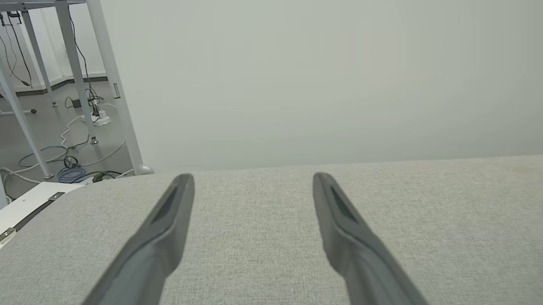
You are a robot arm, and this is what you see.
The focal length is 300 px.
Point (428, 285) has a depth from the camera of 25.8 cm.
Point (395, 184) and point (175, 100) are 48.1 cm apart.
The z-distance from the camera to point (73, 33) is 123.8 cm.
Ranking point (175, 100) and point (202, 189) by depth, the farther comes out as point (175, 100).
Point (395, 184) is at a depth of 40.3 cm.
